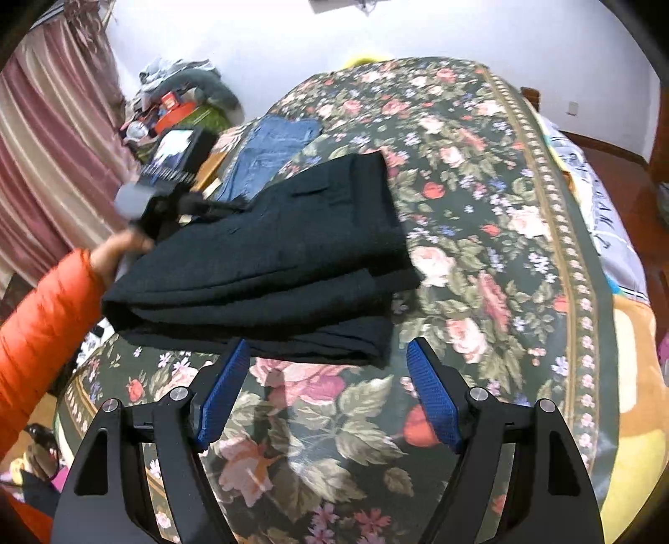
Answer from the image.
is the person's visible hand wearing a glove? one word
No

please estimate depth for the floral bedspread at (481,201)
around 11.0 inches

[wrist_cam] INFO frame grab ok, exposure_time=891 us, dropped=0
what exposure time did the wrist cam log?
891 us

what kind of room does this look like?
It looks like a bedroom, with a bed in the middle and curtains to the left.

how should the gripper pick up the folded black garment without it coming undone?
Pinch all the layers together along a folded edge and lift slowly while keeping it level.

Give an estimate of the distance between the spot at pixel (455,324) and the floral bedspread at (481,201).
around 8.1 inches

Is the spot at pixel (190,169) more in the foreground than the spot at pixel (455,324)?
no

